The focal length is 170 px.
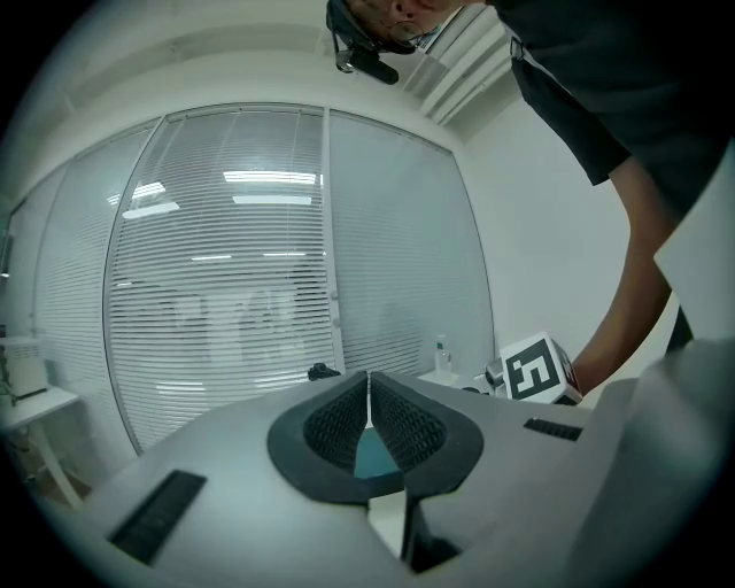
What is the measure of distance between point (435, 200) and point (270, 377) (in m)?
1.311

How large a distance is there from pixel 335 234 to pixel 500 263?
3.826ft

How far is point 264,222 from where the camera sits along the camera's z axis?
24.68 inches

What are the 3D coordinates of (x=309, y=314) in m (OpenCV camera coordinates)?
(-0.229, 0.082, 0.661)

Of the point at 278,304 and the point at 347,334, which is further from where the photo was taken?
the point at 347,334

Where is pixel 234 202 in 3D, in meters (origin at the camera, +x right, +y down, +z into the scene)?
(-0.563, -0.385, 0.581)

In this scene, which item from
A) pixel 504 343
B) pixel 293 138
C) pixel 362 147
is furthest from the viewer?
pixel 504 343

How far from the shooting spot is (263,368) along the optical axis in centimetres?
57.1

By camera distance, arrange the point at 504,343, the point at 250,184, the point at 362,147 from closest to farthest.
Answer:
1. the point at 250,184
2. the point at 362,147
3. the point at 504,343

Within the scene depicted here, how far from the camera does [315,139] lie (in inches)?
29.35

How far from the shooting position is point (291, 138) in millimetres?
696

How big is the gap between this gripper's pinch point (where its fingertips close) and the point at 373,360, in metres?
0.674

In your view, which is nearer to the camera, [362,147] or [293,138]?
[293,138]

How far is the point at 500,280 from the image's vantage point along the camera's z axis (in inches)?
42.81

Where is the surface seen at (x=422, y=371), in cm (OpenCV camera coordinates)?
(28.1, 40.4, 82.7)

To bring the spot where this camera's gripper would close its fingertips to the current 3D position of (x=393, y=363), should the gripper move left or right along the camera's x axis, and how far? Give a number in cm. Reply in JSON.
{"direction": "right", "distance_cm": 11.2}

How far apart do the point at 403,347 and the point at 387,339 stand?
0.325 feet

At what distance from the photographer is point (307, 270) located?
67.6cm

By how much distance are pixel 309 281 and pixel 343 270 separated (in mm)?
154

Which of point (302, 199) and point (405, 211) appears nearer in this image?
point (302, 199)

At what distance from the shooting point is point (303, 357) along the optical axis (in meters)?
0.633

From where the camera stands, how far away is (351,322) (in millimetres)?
721

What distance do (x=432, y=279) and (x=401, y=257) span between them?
222 millimetres

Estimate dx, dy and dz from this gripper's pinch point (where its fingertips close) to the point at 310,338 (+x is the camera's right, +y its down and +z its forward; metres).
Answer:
(-0.232, 0.124, 0.542)

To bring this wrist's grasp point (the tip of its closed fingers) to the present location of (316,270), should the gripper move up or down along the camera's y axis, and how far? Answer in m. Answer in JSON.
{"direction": "up", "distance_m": 0.147}

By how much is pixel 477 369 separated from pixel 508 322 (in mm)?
408

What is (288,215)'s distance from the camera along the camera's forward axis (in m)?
0.668
